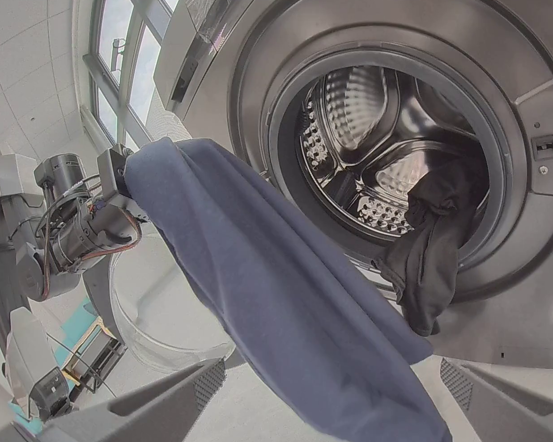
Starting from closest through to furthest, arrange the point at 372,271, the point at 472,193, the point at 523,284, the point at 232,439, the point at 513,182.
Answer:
the point at 513,182
the point at 523,284
the point at 472,193
the point at 372,271
the point at 232,439

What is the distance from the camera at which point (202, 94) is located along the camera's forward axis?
13.69 inches

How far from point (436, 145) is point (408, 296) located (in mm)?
338

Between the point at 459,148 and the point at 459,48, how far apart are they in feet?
1.122

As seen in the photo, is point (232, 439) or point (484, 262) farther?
point (232, 439)

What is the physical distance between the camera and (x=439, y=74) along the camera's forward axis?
144 mm

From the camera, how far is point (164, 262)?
416 mm

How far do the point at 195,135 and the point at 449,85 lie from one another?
424 mm

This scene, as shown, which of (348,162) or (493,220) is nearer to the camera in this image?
(493,220)

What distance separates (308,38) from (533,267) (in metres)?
0.354

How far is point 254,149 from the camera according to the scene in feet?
1.214

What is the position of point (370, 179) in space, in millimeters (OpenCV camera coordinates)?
(250, -118, 592)

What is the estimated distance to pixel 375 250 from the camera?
0.377 meters

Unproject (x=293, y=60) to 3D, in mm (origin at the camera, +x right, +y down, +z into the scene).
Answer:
(12, -178, 230)

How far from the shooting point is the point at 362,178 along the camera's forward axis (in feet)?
1.989

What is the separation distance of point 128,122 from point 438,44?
289.1cm

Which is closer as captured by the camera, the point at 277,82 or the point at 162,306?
the point at 277,82

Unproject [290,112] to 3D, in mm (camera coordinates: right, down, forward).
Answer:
(14, -140, 287)

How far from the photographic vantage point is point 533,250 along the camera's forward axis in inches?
5.93

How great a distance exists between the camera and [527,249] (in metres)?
0.156

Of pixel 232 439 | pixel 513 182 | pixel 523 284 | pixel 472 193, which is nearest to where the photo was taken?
pixel 513 182

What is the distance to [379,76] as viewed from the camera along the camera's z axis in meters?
0.398

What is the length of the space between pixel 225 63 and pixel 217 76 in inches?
1.15
